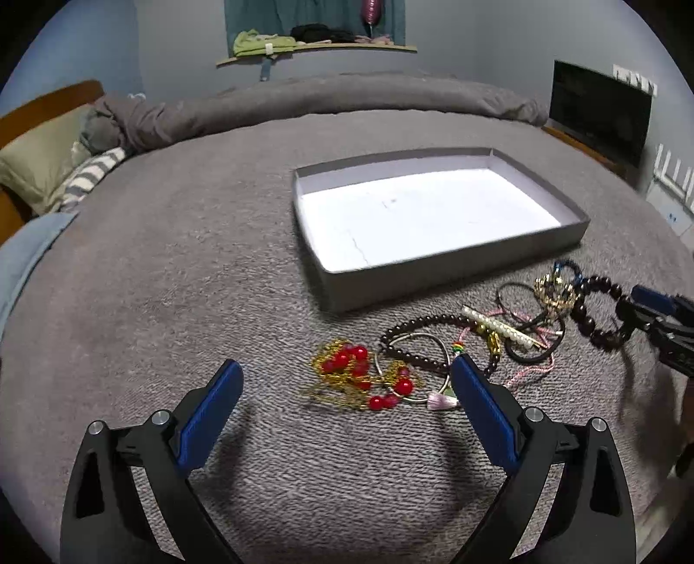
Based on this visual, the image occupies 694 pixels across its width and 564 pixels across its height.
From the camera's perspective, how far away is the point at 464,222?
242 millimetres

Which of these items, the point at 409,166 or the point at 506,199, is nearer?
the point at 506,199

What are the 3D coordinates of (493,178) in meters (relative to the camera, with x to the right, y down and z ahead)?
(0.205, -0.151, 0.311)

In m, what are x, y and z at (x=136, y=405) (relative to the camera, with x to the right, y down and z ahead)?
(-0.141, 0.079, 0.124)

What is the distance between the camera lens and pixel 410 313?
0.570 ft

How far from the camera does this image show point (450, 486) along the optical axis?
0.308 feet

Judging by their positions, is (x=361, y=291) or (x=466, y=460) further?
(x=361, y=291)

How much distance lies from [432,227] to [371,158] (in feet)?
0.40

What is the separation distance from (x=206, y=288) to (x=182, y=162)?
0.46m

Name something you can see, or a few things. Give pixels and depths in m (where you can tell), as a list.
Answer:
- thin metal bangle [412,368]
- pearl bar clip [503,325]: 0.154 m
- grey bedspread [174,269]: 0.219 m
- shallow grey box [456,267]: 0.174 m
- small-bead dark bracelet [415,326]

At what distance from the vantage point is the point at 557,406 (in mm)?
111

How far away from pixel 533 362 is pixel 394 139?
0.45 meters

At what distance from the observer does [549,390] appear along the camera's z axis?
0.390 feet

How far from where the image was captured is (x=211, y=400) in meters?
0.08

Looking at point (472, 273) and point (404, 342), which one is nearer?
point (404, 342)

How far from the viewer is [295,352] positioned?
0.16 meters

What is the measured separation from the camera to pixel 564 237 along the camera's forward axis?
0.19 metres

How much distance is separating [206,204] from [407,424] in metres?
0.34
